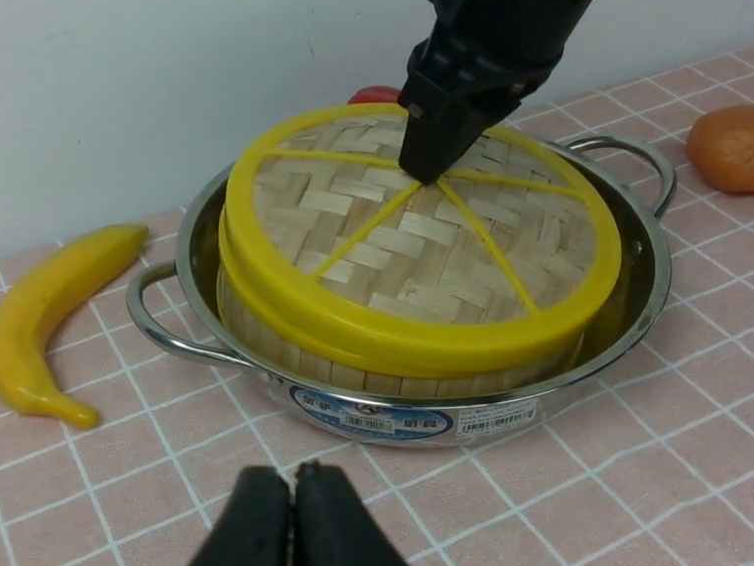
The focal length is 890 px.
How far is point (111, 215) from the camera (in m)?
0.660
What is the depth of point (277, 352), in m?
0.464
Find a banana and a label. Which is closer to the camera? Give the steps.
Banana: at (53, 290), depth: about 56.2 cm
Label: at (370, 421), depth: about 44.1 cm
Depths: 44.1 < 56.2
Closer: label
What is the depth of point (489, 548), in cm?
43.6
